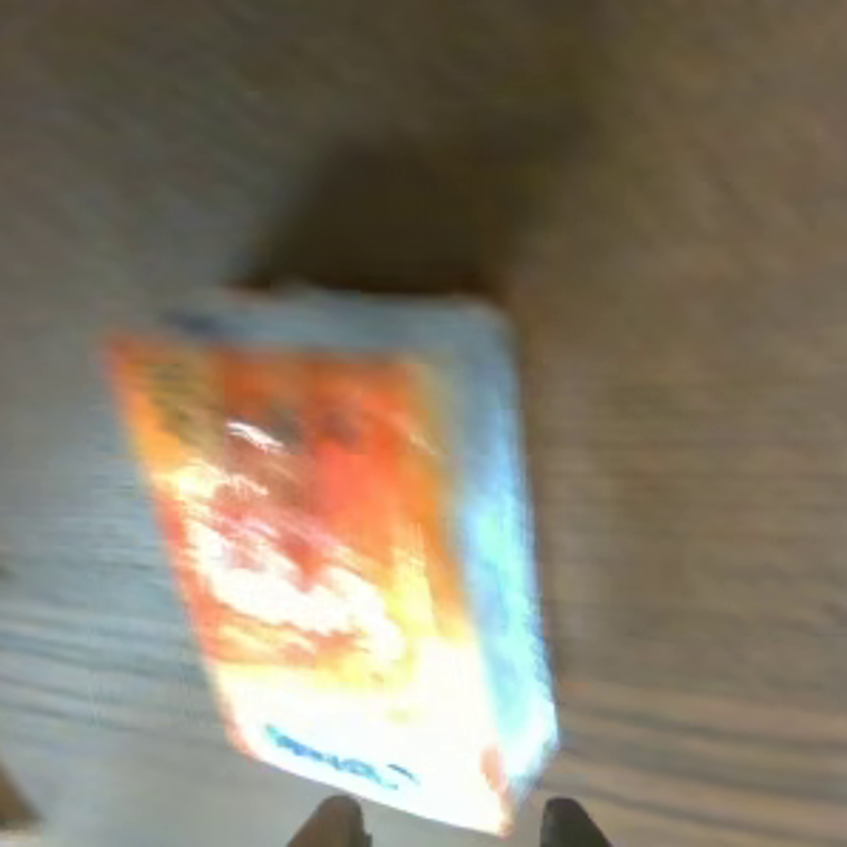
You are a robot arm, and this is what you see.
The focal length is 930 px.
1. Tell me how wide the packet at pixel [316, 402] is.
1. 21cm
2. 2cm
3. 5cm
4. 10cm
3
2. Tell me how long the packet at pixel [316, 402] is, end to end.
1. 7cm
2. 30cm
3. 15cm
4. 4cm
1
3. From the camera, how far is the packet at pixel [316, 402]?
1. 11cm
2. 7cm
1
